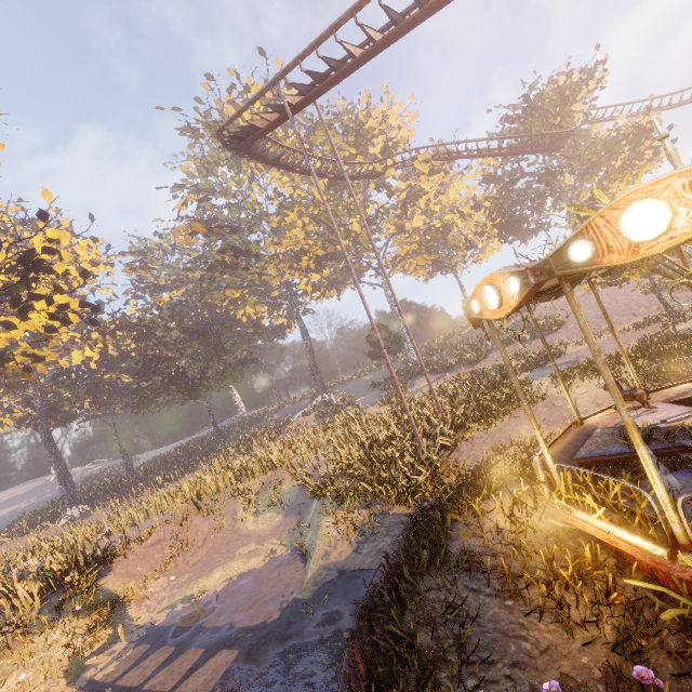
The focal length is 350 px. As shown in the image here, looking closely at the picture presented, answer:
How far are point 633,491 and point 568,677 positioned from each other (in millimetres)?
2519

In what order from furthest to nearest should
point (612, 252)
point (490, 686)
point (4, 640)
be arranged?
point (4, 640) > point (490, 686) > point (612, 252)

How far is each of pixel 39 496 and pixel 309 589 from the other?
79.4 m

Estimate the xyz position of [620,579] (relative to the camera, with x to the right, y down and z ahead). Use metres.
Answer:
(3.91, 3.32, 4.93)

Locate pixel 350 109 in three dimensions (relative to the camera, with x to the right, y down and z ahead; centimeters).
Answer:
(52, -2524, 3697)

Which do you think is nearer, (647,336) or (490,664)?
(490,664)

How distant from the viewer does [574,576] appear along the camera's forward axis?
514cm

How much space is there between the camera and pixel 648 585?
4391mm

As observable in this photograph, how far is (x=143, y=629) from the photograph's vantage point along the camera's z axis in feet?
35.4

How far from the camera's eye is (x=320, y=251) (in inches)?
1537

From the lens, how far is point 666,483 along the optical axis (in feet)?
17.1

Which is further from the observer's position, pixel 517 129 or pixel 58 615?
pixel 517 129

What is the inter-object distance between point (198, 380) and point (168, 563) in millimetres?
25565

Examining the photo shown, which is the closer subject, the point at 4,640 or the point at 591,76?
the point at 4,640

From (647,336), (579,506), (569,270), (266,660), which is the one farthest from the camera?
(647,336)

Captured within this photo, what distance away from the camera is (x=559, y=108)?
31047 millimetres

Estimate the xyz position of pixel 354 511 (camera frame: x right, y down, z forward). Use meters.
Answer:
(0.26, 5.37, 11.20)

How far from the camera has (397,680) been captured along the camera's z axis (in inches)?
185

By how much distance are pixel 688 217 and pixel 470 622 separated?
5852mm

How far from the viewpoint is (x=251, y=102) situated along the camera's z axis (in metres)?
15.4

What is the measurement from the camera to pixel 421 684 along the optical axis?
459 centimetres

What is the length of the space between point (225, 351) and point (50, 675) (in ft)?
109

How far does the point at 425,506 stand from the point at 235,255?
2970 centimetres
